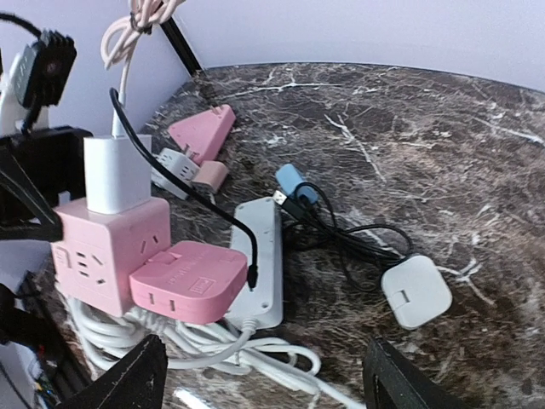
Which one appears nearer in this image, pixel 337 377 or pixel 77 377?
pixel 337 377

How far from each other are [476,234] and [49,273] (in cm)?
72.8

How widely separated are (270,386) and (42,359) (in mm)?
414

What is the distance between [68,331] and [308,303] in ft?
1.311

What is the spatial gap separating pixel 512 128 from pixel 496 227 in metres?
0.180

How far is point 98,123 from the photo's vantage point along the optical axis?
0.617 meters

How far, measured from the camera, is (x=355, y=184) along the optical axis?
358mm

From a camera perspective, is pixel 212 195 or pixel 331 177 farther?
pixel 212 195

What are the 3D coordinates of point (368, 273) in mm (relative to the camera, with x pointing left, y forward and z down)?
(-109, 289, 72)

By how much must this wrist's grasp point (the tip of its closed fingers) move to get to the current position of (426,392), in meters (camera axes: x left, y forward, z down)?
(-0.044, -0.034, -0.001)

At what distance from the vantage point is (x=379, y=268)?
0.938 feet

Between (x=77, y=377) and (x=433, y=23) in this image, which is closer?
(x=77, y=377)

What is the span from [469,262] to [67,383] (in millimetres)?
567

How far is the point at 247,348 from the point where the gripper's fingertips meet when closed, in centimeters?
16.3

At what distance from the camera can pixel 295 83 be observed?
21.12 inches

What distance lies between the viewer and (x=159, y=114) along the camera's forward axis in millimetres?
676

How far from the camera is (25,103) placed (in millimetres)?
147

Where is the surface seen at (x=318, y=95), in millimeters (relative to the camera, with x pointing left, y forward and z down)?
(-97, 490, -195)

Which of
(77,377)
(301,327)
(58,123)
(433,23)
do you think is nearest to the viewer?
(301,327)

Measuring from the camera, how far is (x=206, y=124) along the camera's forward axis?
1.640 ft

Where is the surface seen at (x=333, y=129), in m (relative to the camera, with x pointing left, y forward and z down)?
(-0.105, 0.428, -0.116)

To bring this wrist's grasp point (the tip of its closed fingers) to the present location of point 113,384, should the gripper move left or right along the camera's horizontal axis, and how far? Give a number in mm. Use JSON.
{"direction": "left", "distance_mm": 37}

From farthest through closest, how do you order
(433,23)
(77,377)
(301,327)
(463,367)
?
(433,23) → (77,377) → (301,327) → (463,367)

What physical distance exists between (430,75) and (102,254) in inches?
21.47

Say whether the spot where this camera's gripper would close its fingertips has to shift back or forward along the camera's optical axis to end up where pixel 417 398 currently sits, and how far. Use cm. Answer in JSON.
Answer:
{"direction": "back", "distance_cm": 3.2}

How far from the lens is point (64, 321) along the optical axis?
0.397 metres

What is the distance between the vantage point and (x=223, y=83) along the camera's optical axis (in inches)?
25.51
